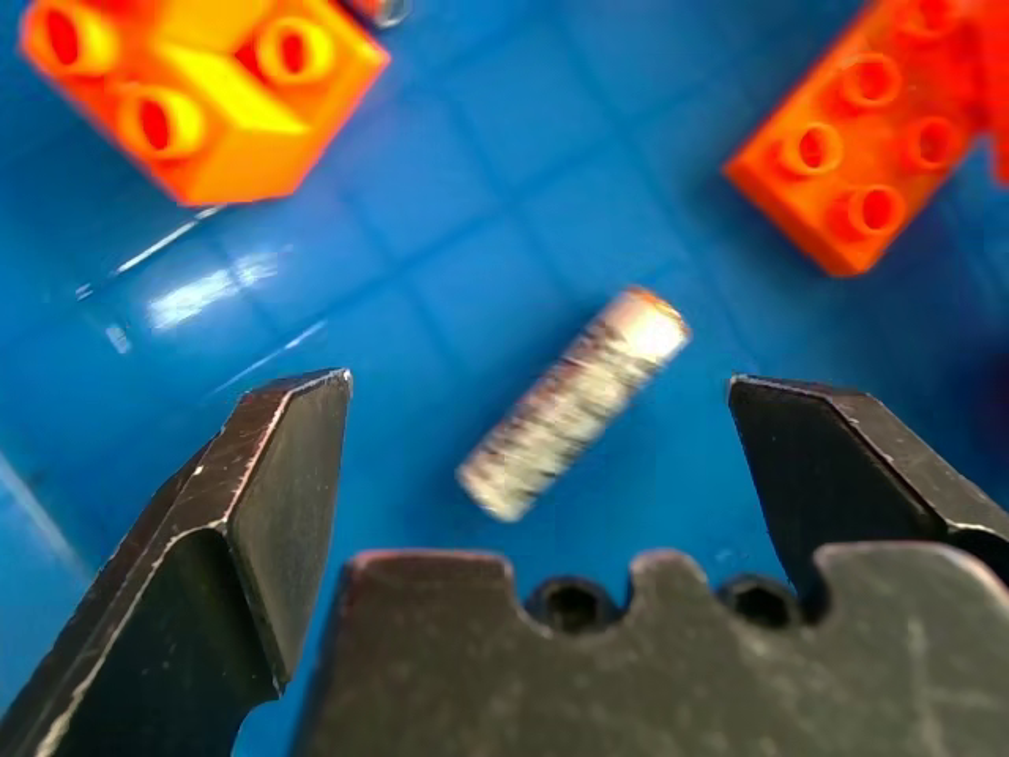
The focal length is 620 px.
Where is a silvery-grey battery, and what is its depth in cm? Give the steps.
Location: (639, 331)
Opposite edges: (477, 502), (668, 303)
Span in the image = √((668 − 477)² + (502 − 303)²) = 276 px
Actual span ≈ 5.0 cm
Distance from the camera = focal length × actual span ÷ span in the image = 620 × 5.0 ÷ 276 = 11.2 cm
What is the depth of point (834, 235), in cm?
11.7
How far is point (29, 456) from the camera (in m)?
0.112
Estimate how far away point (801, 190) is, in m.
0.115
